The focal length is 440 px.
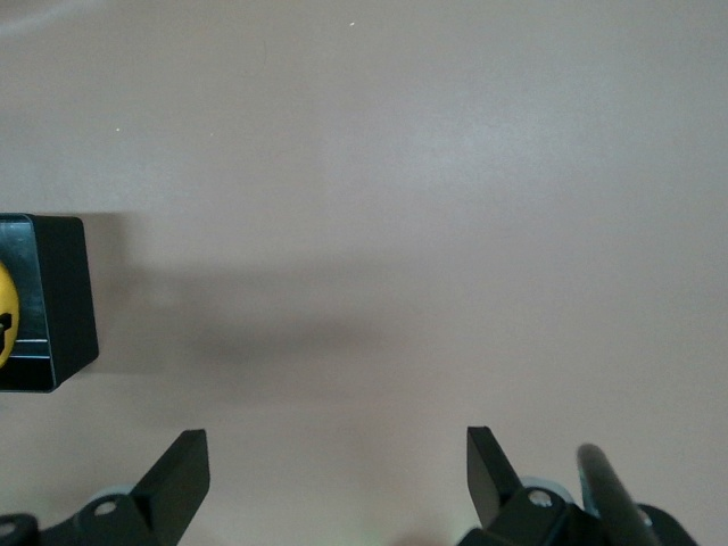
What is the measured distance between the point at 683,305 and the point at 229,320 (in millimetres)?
642

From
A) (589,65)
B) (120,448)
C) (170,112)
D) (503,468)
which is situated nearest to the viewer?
(503,468)

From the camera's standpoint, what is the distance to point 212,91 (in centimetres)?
60.3

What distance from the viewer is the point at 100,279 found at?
26.12 inches

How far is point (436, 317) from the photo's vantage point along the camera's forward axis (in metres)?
0.629

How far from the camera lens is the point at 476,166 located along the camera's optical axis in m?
0.590

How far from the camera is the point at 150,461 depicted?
2.334ft

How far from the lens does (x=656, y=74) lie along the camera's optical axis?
55.1cm

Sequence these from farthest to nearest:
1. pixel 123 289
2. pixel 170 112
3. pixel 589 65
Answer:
pixel 123 289, pixel 170 112, pixel 589 65

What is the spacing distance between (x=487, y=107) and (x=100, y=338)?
0.664 meters

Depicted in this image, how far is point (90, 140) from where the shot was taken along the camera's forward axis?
0.629 m

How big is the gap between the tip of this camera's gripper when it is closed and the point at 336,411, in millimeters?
525

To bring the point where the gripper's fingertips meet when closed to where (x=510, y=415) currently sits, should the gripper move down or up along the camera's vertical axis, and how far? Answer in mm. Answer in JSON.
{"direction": "down", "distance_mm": 147}

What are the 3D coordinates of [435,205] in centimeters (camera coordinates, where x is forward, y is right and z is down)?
(60.3, 9.3, -9.5)

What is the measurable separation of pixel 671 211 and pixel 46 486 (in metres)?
1.057

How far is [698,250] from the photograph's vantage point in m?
0.583

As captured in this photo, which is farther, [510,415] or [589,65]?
[510,415]

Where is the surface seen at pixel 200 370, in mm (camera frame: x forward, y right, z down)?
(676, -256, 147)

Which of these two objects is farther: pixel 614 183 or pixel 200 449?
pixel 614 183

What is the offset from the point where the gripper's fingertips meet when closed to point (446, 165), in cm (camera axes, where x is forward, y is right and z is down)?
(42.9, 11.8, -20.7)

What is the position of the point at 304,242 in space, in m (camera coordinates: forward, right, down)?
(0.628, -0.089, -0.045)

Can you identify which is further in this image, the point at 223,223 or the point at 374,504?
the point at 374,504

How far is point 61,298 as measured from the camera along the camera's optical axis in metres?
0.591

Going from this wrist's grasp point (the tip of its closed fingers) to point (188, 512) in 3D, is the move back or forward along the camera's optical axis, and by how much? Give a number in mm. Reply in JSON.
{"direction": "back", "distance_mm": 32}

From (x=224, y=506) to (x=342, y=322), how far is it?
37.5cm

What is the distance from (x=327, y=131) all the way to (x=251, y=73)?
129 millimetres

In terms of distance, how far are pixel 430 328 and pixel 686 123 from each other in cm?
42.4
